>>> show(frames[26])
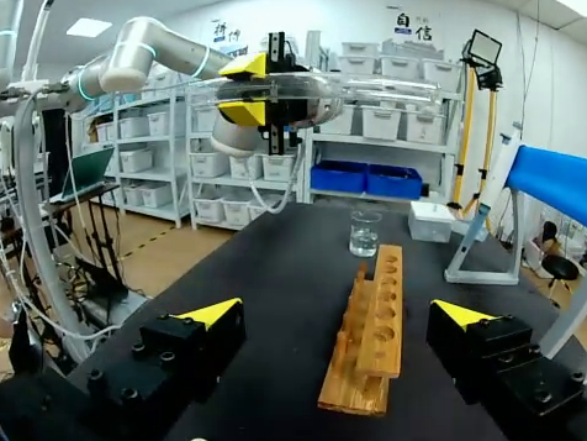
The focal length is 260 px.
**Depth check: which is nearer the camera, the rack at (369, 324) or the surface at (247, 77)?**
the surface at (247, 77)

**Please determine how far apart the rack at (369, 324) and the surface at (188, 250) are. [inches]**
86.5 in

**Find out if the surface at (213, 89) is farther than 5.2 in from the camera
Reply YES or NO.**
YES

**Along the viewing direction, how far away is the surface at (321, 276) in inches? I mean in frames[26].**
18.1 in

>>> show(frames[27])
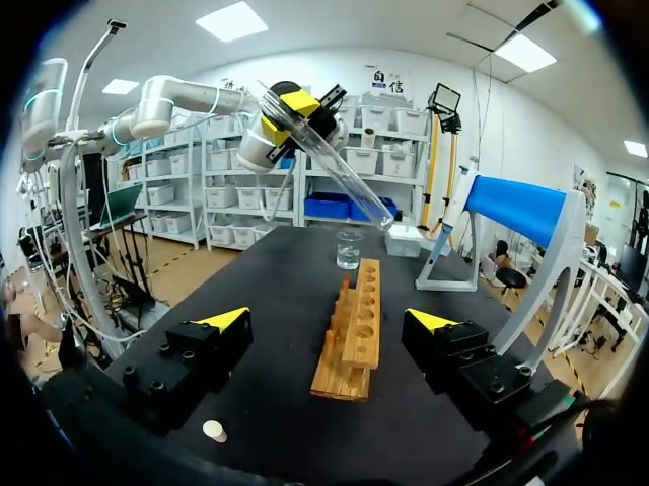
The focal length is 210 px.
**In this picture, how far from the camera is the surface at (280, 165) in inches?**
78.0 in

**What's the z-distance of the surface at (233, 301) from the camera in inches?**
14.8 in

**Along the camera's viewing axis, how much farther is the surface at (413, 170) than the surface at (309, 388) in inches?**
74.6 in

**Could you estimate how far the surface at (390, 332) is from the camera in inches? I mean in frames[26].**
8.3 in

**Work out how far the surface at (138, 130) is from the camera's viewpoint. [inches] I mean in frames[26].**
103.4 in

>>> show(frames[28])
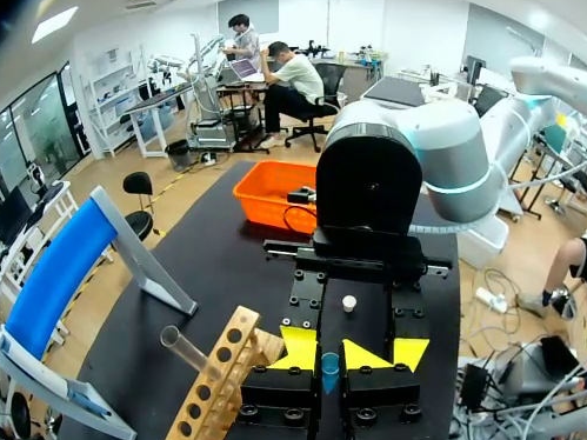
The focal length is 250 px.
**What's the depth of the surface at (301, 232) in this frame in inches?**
21.8 in

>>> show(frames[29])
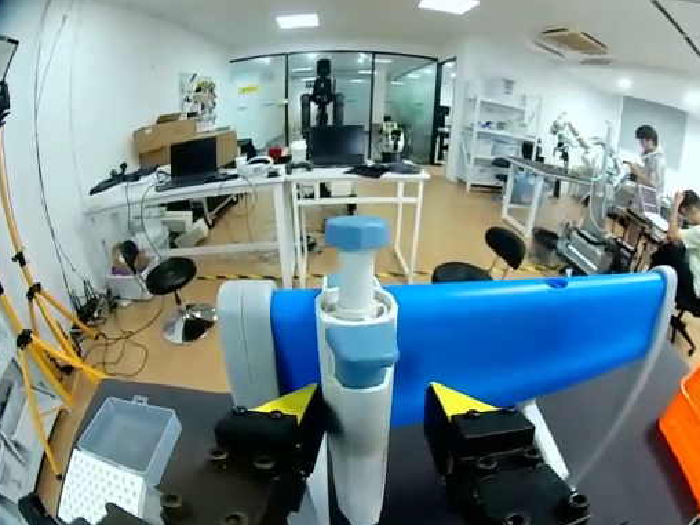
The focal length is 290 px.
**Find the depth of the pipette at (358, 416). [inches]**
3.4 in

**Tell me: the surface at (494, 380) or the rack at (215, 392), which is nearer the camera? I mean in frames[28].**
the rack at (215, 392)

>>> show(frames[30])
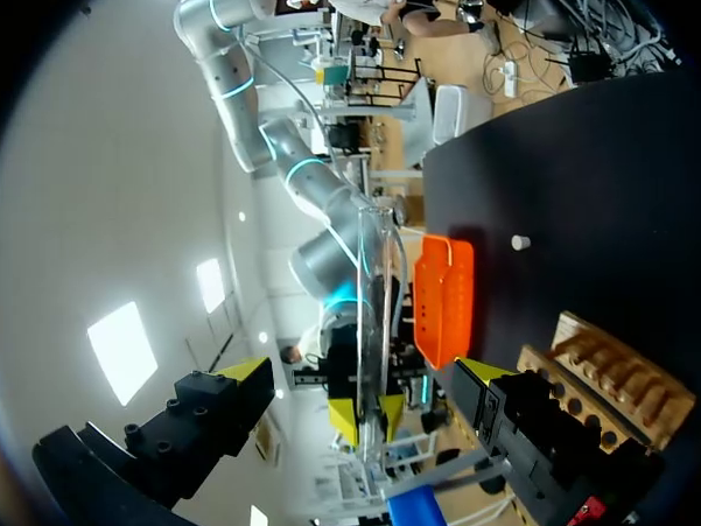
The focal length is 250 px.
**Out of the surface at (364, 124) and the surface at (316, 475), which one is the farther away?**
the surface at (364, 124)

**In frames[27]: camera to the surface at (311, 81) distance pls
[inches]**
81.6 in

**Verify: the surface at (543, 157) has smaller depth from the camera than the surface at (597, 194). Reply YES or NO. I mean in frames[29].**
NO

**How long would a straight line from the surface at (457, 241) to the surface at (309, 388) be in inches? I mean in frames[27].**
107.8 in

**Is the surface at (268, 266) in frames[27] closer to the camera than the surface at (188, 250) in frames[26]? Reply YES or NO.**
YES

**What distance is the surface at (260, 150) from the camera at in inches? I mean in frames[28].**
100.3 in

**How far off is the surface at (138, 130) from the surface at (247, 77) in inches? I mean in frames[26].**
127.3 in

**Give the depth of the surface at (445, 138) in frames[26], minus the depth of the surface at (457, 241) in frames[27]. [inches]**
-18.0 in

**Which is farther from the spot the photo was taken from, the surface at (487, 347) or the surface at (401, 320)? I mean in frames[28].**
the surface at (487, 347)

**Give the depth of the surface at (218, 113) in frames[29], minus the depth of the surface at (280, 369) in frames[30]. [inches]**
-51.0 in

